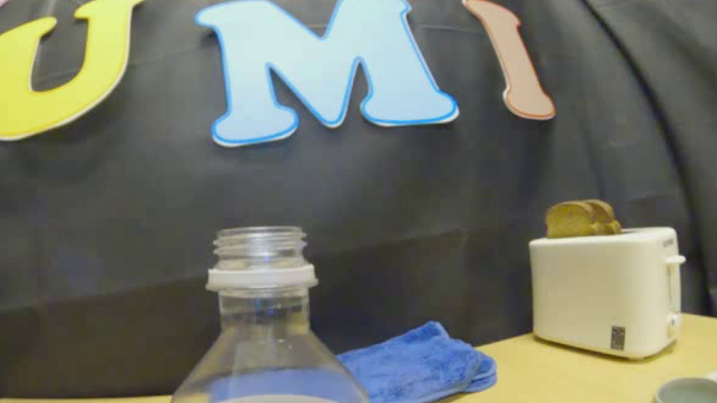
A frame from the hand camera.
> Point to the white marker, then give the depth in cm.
White marker not found
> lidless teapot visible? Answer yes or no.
No
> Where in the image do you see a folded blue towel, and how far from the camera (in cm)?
[417, 365], 41.2 cm
